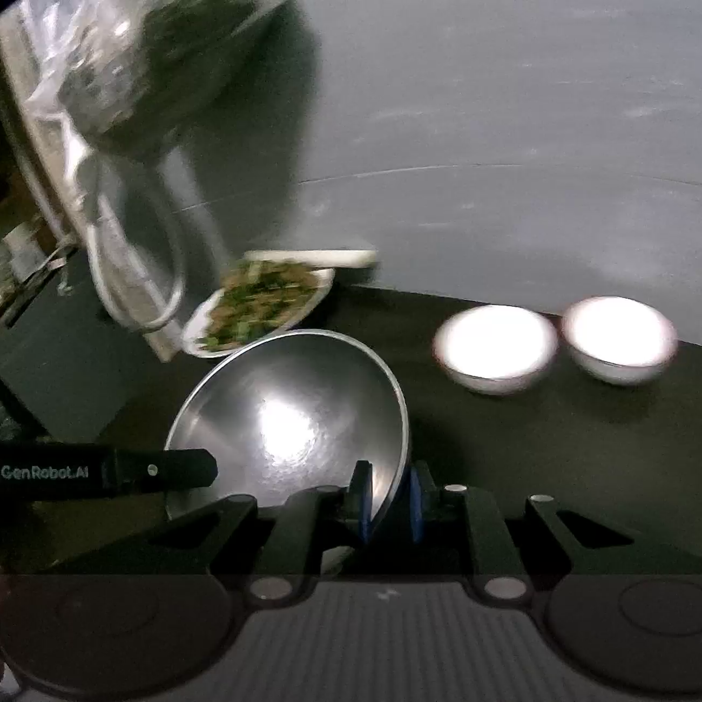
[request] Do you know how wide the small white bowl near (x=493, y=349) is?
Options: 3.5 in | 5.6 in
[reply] 3.5 in
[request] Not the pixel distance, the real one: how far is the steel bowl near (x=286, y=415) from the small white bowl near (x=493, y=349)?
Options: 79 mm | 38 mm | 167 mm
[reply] 167 mm
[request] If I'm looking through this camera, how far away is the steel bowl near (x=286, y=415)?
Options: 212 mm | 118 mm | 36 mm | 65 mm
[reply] 212 mm
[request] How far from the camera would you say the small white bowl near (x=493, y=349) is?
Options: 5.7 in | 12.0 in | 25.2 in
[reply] 12.0 in
